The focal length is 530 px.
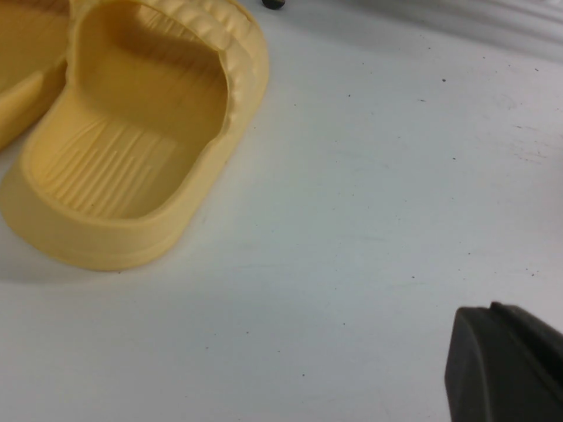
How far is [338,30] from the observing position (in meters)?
0.466

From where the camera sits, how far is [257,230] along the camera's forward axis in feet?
0.905

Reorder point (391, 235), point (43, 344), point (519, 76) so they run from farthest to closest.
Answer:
point (519, 76), point (391, 235), point (43, 344)

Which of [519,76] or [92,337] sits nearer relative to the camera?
[92,337]

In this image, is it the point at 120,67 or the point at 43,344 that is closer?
the point at 43,344

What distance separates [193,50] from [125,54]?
0.142 feet

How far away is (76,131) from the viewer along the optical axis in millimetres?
269

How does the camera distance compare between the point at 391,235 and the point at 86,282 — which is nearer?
the point at 86,282

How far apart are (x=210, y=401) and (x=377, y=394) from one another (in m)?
0.071

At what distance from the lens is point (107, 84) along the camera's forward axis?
306mm

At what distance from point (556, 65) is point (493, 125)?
0.170 m

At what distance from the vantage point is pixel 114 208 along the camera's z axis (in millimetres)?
245

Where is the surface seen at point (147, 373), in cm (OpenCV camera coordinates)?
(-5.3, 6.4, 20.9)

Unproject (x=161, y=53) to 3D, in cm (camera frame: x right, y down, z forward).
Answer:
(-7.7, -10.1, 34.2)

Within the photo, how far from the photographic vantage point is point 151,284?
0.238m

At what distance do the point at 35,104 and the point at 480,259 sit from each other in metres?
0.254

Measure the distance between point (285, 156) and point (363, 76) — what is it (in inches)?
5.22

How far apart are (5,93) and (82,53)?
4.9 cm

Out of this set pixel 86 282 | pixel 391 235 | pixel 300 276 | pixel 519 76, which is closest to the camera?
pixel 86 282

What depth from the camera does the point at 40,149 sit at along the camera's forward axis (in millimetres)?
240

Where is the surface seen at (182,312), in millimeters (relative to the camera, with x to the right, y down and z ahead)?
(-43, 45, 231)

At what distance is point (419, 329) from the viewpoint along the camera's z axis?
0.834 feet

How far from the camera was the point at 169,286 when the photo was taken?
0.784 ft
